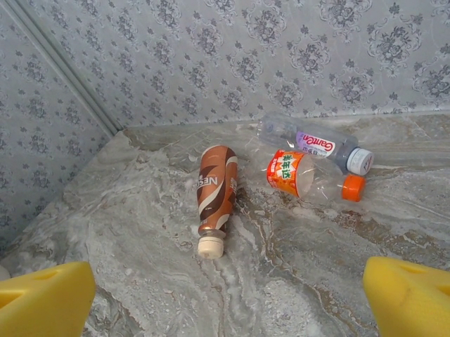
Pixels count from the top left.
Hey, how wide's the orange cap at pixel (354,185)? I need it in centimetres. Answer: About 2.2 cm.
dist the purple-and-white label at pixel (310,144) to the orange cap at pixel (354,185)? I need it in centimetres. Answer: About 8.6 cm apart.
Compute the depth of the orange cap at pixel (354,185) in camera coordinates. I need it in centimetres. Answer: Maybe 30.8 cm.
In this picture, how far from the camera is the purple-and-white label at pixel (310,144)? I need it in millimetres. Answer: It's roughly 369 mm from the lens.
